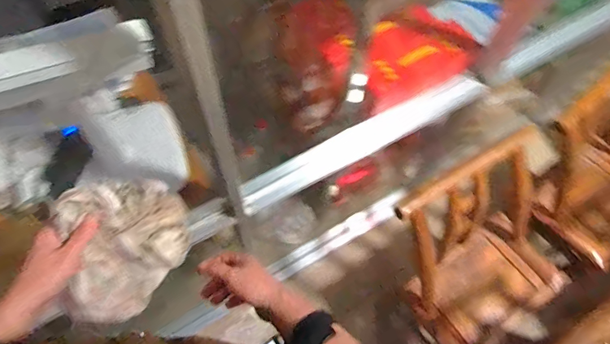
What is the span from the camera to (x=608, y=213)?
1.29 meters

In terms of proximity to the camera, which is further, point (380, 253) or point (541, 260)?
point (380, 253)

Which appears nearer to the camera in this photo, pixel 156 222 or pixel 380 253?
pixel 156 222

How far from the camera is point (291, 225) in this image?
144.8cm

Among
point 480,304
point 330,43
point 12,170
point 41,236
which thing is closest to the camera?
point 41,236

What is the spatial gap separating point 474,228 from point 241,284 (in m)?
0.92

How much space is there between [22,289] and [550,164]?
1.63 m

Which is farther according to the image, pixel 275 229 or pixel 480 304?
pixel 275 229

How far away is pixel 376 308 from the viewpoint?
4.594ft

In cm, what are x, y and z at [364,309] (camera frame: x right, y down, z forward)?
(20.4, 47.1, 140.1)

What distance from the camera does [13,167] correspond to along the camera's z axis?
0.83m

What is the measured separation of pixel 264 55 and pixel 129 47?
0.92m

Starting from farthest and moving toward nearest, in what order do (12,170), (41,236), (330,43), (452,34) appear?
(330,43), (452,34), (12,170), (41,236)

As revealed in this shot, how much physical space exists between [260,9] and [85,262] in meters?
1.12

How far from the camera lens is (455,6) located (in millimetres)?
1312

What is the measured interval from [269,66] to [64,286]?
3.662 feet

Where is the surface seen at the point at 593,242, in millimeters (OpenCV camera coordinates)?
(867, 211, 1227)

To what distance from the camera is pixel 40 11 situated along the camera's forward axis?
49.3cm

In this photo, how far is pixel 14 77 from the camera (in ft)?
1.62

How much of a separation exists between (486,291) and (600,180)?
0.58 m

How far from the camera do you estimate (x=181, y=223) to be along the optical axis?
0.52 meters

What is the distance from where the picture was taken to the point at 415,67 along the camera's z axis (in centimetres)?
146.1

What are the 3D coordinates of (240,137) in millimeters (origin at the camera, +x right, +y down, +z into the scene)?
(-235, -124, 1483)
